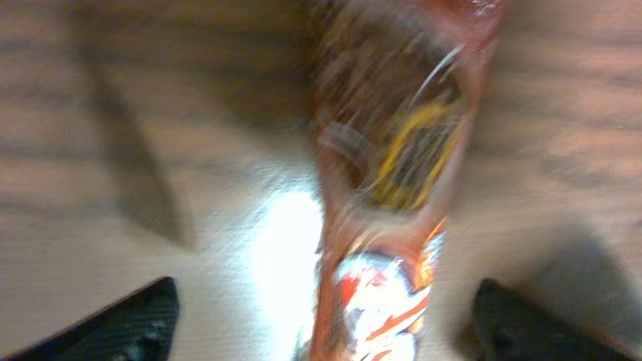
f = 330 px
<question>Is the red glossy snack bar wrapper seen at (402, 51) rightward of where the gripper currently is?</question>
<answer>yep</answer>
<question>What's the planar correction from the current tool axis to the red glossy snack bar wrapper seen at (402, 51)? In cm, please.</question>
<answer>Shift 1.9 cm to the right and 6.6 cm up.</answer>
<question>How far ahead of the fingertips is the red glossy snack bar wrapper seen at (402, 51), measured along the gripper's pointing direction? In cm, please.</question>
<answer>That'd be 0.7 cm.</answer>
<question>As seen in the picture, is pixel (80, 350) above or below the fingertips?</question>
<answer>Pixel (80, 350) appears below the fingertips in the picture.</answer>
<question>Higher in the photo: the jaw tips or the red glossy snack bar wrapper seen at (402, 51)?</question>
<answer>The red glossy snack bar wrapper seen at (402, 51) is higher in the photo.</answer>
